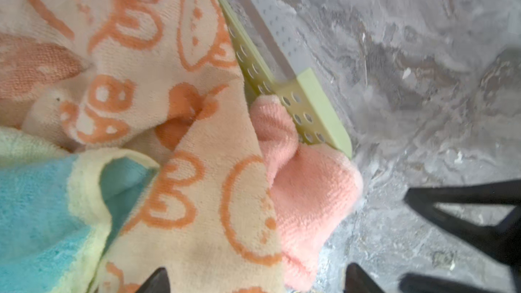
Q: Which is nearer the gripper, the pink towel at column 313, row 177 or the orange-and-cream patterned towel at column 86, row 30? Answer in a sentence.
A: That's the pink towel.
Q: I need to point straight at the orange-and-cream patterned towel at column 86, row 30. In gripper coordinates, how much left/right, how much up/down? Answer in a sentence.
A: It's 7.1 cm to the left and 8.0 cm up.
